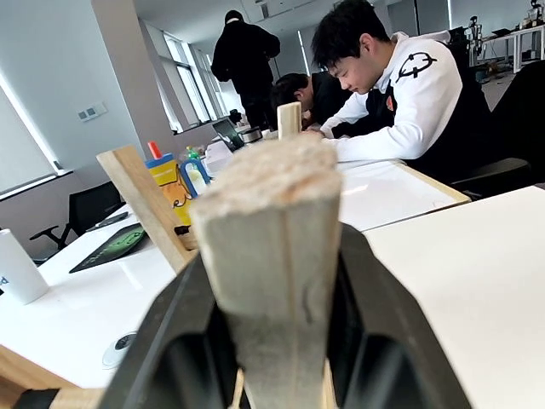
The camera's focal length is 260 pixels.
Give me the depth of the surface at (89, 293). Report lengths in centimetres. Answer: 55.2 centimetres
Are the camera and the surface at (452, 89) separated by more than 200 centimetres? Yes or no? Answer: No
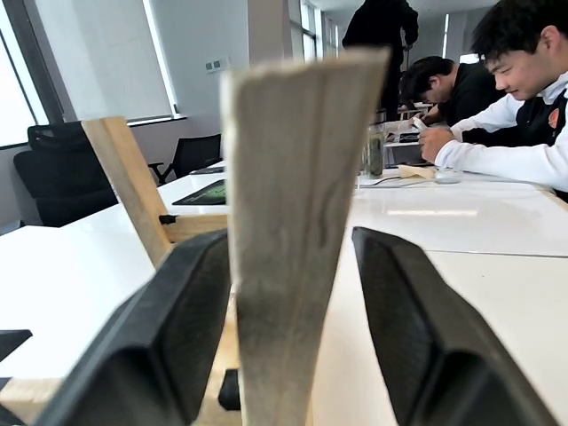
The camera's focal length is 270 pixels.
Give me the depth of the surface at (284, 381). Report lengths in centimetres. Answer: 8.9 centimetres
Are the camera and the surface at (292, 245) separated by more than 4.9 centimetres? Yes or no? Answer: Yes
